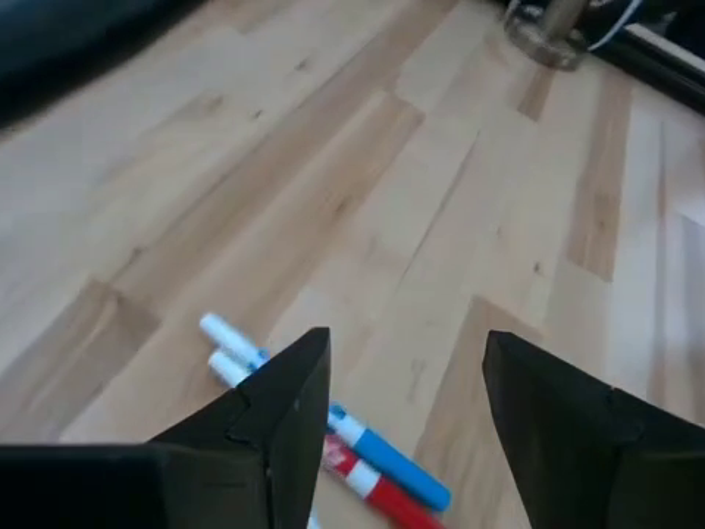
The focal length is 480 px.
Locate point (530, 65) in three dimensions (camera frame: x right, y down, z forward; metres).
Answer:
(0.188, -0.210, 0.494)

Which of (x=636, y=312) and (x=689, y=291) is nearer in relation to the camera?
(x=636, y=312)

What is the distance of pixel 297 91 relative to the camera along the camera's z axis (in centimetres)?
35.1

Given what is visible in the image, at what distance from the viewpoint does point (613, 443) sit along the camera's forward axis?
0.196 ft

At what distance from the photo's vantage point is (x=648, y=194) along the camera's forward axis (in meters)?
0.414

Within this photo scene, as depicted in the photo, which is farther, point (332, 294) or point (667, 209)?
point (667, 209)

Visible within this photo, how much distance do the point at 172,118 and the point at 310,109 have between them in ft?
0.313

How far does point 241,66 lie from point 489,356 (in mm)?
316

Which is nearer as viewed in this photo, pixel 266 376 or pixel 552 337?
pixel 266 376

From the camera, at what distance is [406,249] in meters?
0.292

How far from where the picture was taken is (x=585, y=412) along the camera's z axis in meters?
0.066

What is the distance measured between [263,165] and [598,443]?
0.266m

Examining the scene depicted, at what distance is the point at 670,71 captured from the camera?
1.833ft

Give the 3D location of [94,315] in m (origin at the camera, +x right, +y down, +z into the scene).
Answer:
(-0.115, 0.023, 0.215)

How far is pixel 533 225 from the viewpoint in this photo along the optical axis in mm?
342

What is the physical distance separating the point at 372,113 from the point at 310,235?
0.445 feet

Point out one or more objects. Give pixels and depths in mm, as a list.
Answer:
- red marker (398, 504): 197 mm

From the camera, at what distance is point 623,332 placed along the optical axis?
0.305m
